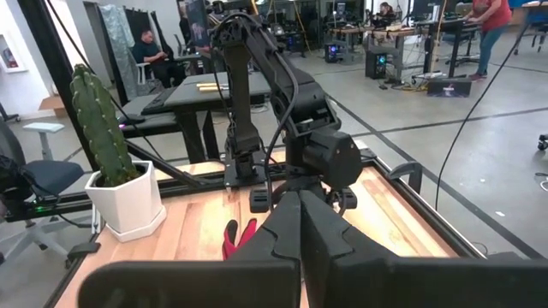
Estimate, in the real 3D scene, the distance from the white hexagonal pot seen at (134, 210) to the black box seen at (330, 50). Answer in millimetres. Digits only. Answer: 6881
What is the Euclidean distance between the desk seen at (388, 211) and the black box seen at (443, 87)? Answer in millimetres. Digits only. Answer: 4140
